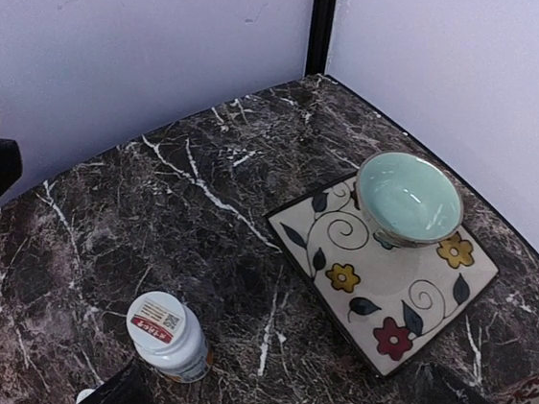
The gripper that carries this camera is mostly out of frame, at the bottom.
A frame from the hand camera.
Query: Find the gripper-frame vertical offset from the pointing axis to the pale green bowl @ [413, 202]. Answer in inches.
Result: down: 1.9
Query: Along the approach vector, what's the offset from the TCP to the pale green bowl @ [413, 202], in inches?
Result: 10.3
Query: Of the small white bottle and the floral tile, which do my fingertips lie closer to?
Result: small white bottle
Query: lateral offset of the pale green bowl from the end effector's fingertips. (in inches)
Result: right: 5.8
